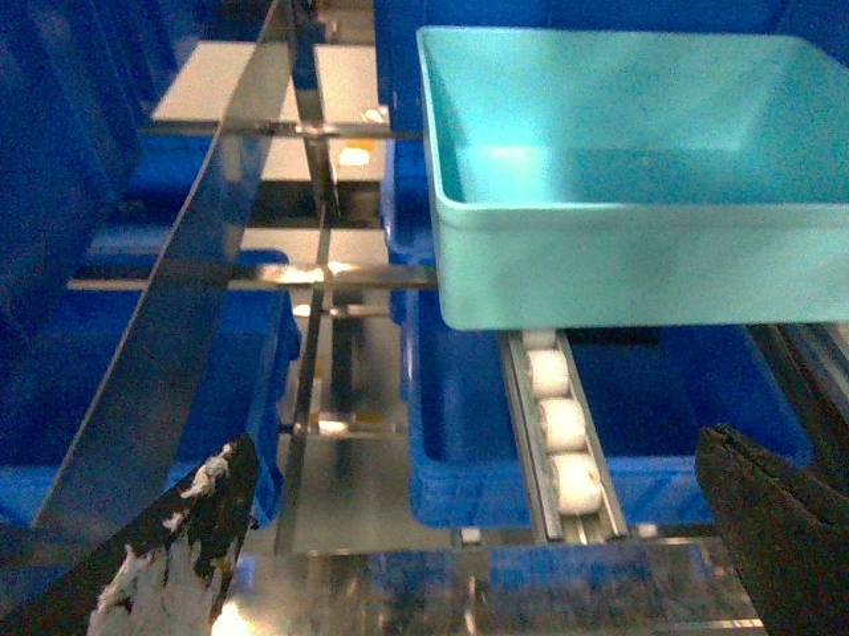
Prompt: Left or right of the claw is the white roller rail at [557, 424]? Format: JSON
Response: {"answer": "right"}

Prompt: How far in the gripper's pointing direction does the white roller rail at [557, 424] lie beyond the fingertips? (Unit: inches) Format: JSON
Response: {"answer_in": 6.0}

